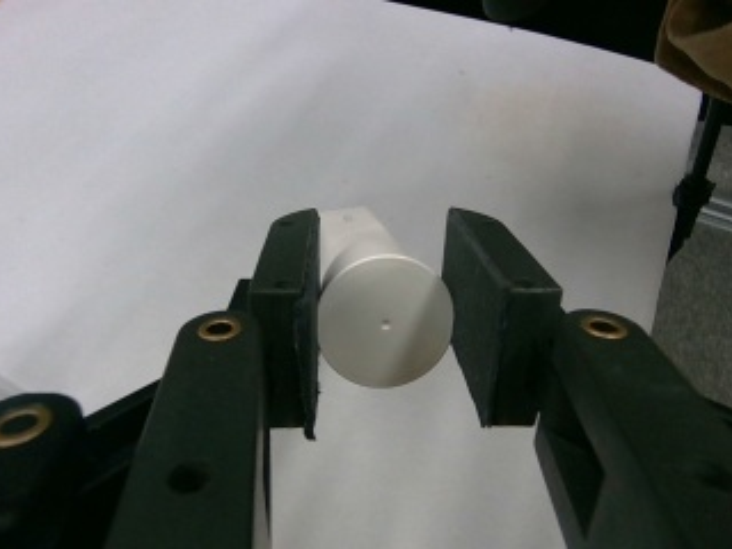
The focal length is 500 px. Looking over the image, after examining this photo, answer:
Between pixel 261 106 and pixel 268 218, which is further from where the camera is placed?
pixel 261 106

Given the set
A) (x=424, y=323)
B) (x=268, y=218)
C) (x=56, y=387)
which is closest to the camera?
(x=424, y=323)

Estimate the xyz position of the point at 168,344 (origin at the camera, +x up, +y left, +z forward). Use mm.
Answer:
(-31, 87, 215)

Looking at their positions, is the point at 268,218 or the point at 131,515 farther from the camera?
the point at 268,218

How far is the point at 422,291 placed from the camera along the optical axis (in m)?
0.092

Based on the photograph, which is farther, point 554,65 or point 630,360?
point 554,65

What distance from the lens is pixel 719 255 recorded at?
1097 mm

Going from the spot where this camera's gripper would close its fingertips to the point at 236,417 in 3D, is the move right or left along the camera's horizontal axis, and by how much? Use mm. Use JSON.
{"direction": "left", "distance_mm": 21}

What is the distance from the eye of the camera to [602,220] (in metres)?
0.251

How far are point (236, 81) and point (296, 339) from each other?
0.291 metres

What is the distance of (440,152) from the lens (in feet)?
0.916

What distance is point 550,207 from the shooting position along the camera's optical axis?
256 millimetres

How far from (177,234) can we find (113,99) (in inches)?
5.14

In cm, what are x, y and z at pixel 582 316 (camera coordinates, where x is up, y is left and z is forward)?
(-0.6, -3.3, 7.6)

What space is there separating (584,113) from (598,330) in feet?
0.857

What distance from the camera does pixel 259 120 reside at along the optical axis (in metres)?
0.299

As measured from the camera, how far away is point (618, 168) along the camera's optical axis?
0.886ft

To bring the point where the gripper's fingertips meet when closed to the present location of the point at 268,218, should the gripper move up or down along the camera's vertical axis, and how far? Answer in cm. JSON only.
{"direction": "up", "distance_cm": 3.1}

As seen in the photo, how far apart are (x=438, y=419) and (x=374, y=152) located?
154mm

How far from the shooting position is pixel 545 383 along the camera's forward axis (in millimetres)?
80

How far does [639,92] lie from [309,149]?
20.3 centimetres

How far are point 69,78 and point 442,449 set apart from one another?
0.333m

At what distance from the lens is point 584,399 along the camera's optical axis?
65 mm

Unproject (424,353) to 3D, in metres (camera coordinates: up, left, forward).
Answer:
(-0.015, -0.011, 0.095)

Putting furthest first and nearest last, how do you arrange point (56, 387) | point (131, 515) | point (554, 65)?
point (554, 65), point (56, 387), point (131, 515)

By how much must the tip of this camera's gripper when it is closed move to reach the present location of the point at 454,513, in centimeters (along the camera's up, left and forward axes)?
(-8.3, -2.5, 6.5)

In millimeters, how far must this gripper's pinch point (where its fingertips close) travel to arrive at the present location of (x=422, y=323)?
21
